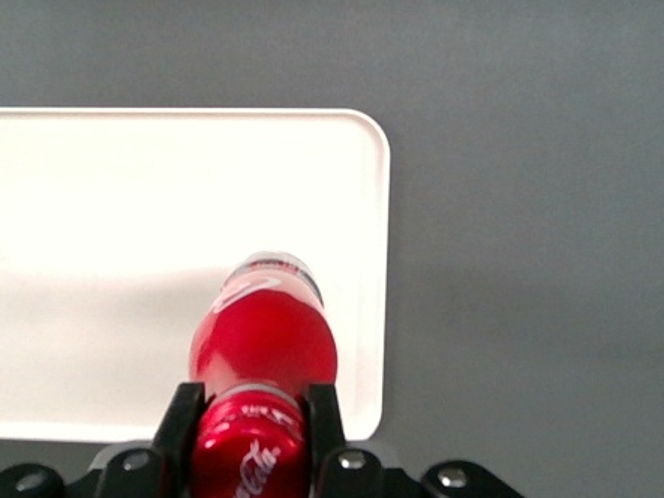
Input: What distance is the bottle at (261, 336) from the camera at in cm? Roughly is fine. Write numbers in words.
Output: Sixteen centimetres
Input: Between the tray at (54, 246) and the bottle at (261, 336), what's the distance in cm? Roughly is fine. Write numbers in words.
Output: Thirty-two centimetres
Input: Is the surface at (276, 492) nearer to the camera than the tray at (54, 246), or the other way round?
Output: The surface at (276, 492)
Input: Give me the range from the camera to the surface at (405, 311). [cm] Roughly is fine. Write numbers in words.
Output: Forty-four centimetres
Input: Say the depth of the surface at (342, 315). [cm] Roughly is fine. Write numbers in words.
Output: Forty-four centimetres
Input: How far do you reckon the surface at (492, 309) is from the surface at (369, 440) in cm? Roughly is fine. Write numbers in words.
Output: Fourteen centimetres
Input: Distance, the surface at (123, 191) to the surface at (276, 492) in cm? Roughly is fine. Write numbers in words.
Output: Thirty-five centimetres
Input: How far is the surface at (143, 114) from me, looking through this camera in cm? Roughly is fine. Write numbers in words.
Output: Forty-one centimetres
